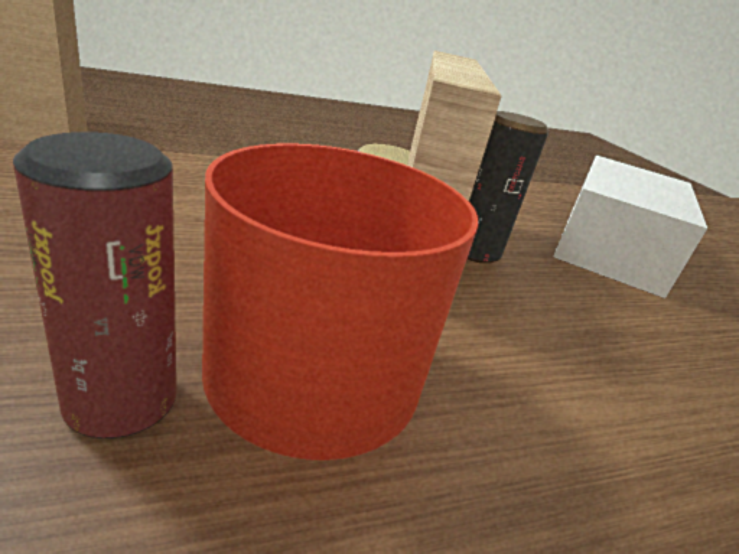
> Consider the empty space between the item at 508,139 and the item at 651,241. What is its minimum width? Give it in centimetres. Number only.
6.6
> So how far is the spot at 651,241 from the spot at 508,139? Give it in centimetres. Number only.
18.4
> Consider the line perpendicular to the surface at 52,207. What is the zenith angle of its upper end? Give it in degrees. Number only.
90
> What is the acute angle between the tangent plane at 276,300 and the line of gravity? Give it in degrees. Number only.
0
